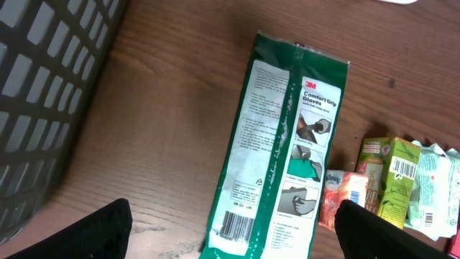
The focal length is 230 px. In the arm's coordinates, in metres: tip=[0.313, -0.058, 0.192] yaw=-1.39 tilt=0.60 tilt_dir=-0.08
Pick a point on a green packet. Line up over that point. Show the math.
Green packet: pixel (266, 206)
Going straight down, the gripper lands at: (202, 175)
Gap right in the image: about 0.078 m
Gap up in the image: about -0.037 m
Image right, in the arm's axes = (cos(yaw), sin(yaw)) = (cos(-1.39), sin(-1.39)) = (0.180, -0.984)
Image up, in the arm's axes = (-sin(yaw), cos(yaw)) = (0.984, 0.180)
Move = gap right * image right + gap up * image up = 0.078 * (0.180, -0.984) + (-0.037) * (0.984, 0.180) = (-0.022, -0.083) m
Goal = tip + move = (0.313, -0.058) + (-0.022, -0.083) = (0.291, -0.141) m
Length of the move = sqrt((-0.022)^2 + (-0.083)^2) = 0.086 m
Lined up already (within 0.02 m)? 0.086 >= 0.02, so no
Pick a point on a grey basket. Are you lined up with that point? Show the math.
Grey basket: pixel (58, 32)
Going straight down, the gripper lands at: (202, 175)
Gap right in the image: about -0.113 m
Gap up in the image: about 0.110 m
Image right, in the arm's axes = (cos(yaw), sin(yaw)) = (cos(-1.39), sin(-1.39)) = (0.180, -0.984)
Image up, in the arm's axes = (-sin(yaw), cos(yaw)) = (0.984, 0.180)
Move = gap right * image right + gap up * image up = -0.113 * (0.180, -0.984) + 0.110 * (0.984, 0.180) = (0.088, 0.131) m
Goal = tip + move = (0.313, -0.058) + (0.088, 0.131) = (0.401, 0.073) m
Length of the move = sqrt(0.088^2 + 0.131^2) = 0.158 m
Lined up (within 0.02 m)? 0.158 >= 0.02, so no
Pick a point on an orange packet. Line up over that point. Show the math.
Orange packet: pixel (346, 184)
Going straight down, the gripper lands at: (202, 175)
Gap right in the image: about 0.164 m
Gap up in the image: about -0.008 m
Image right, in the arm's axes = (cos(yaw), sin(yaw)) = (cos(-1.39), sin(-1.39)) = (0.180, -0.984)
Image up, in the arm's axes = (-sin(yaw), cos(yaw)) = (0.984, 0.180)
Move = gap right * image right + gap up * image up = 0.164 * (0.180, -0.984) + (-0.008) * (0.984, 0.180) = (0.022, -0.163) m
Goal = tip + move = (0.313, -0.058) + (0.022, -0.163) = (0.335, -0.221) m
Length of the move = sqrt(0.022^2 + (-0.163)^2) = 0.164 m
Lined up already (within 0.02 m)? 0.164 >= 0.02, so no
